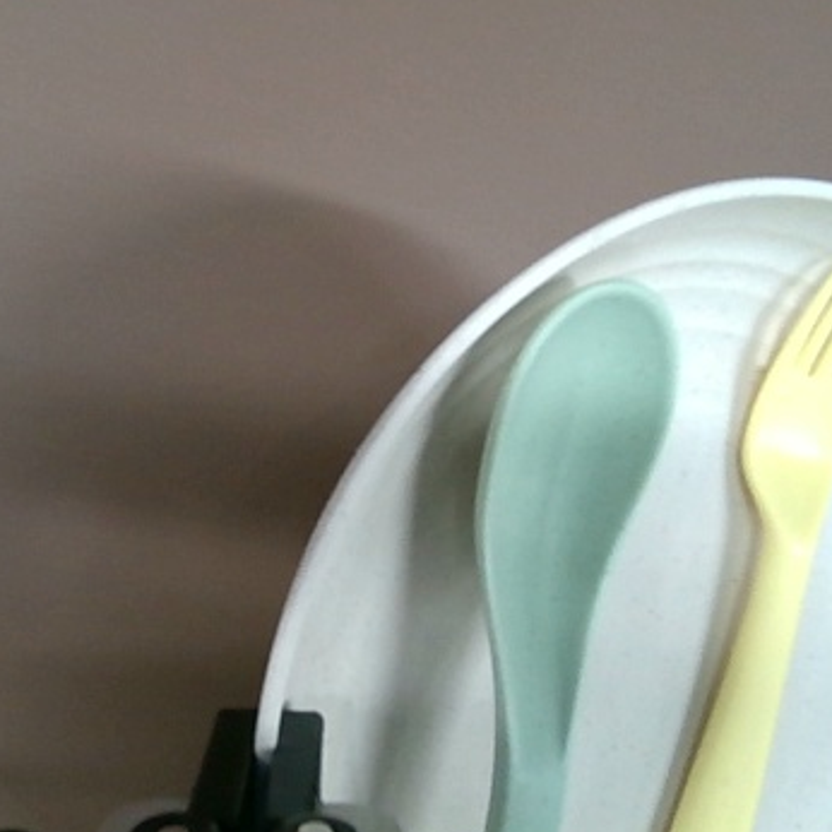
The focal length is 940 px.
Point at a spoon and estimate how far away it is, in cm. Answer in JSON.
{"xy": [583, 417], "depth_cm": 17.4}
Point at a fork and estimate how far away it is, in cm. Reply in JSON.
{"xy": [801, 414], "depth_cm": 20.0}
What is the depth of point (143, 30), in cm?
23.2
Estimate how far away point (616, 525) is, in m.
0.184
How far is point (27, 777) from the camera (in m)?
0.243
